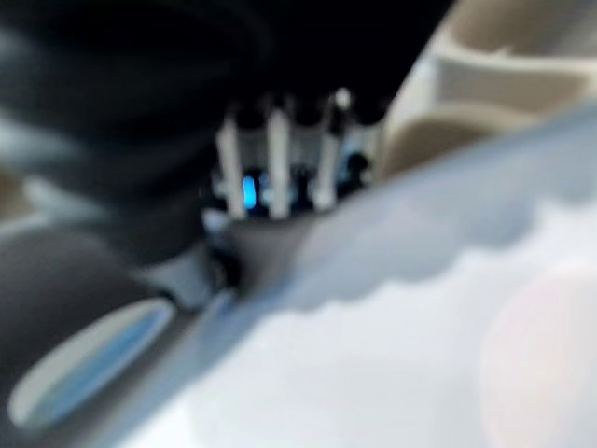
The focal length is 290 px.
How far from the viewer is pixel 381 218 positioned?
0.099 metres

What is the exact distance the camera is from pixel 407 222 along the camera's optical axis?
0.320ft

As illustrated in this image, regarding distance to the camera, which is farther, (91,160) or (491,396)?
(491,396)

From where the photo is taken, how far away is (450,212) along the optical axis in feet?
0.315

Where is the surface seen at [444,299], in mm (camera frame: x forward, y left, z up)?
(102, -55, -21)

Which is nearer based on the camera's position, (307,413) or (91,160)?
(91,160)

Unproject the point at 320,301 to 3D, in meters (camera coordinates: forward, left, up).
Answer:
(0.100, -0.012, -0.022)

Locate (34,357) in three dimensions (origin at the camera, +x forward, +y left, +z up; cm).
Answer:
(9.5, 8.1, -3.8)

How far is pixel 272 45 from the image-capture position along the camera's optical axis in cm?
6.0

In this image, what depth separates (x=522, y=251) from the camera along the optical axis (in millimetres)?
104

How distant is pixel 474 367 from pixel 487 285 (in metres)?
0.028

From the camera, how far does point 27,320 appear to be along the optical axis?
9.1cm

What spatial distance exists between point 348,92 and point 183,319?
92 millimetres

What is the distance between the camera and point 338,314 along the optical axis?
9.9 centimetres

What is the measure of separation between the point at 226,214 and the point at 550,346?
11.8 centimetres

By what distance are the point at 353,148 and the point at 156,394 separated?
10.7cm

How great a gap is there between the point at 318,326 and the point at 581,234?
0.317 feet

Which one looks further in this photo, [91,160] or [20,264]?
[20,264]

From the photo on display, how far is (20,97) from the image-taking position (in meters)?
0.045

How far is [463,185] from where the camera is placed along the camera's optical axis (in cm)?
9.8

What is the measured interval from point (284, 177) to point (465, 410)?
9.8 centimetres
